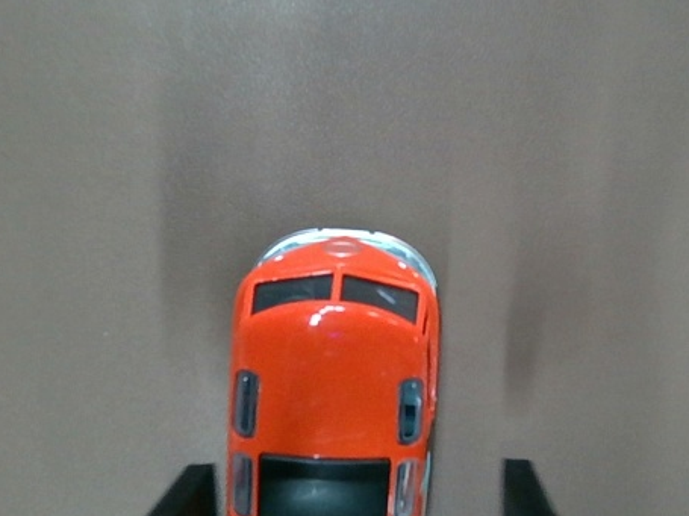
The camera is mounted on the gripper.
1. Quick sanity check: is the bus at (355, 495) closer than 0.025 m to the end effector tips? (Y/N)
N
